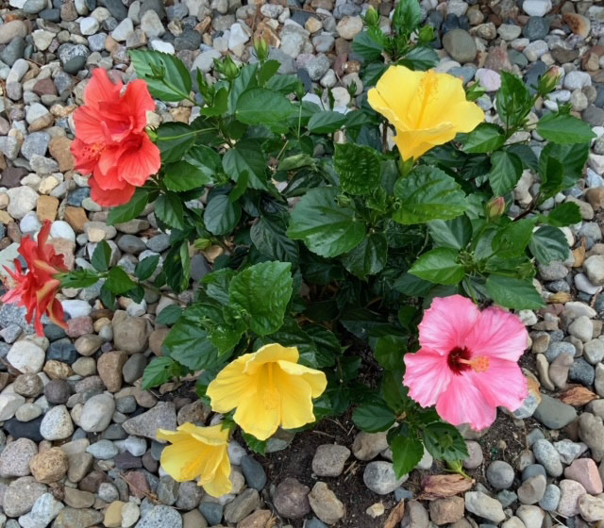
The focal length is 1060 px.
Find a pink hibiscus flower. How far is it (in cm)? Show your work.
Pixel: (467, 362)
Edge pixels: (460, 295), (475, 429)
Apparent span = √((475 − 460)² + (429 − 295)²) = 135 px
True span ≈ 12.3 cm
Distance from the camera = focal length × true span / apparent span = 1060 × 12.3 / 135 = 96.6 cm
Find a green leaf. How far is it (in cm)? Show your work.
Pixel: (326, 223)
Edge pixels: (295, 206), (358, 244)
Apparent span = √((358 − 295)² + (244 − 206)²) = 74 px
True span ≈ 7.1 cm
Distance from the camera = focal length × true span / apparent span = 1060 × 7.1 / 74 = 101.7 cm
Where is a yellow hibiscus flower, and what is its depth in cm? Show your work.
Pixel: (267, 390)
Edge pixels: (207, 394), (326, 386)
Apparent span = √((326 − 207)² + (394 − 386)²) = 119 px
True span ≈ 10.9 cm
Distance from the camera = focal length × true span / apparent span = 1060 × 10.9 / 119 = 97.1 cm
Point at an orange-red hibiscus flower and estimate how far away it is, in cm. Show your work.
Pixel: (114, 139)
Edge pixels: (104, 70), (117, 205)
Apparent span = √((117 − 104)² + (205 − 70)²) = 136 px
True span ≈ 12.7 cm
Distance from the camera = focal length × true span / apparent span = 1060 × 12.7 / 136 = 99.0 cm
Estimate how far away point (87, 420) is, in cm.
130.9
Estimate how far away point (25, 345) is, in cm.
139.0
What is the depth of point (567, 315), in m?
1.414
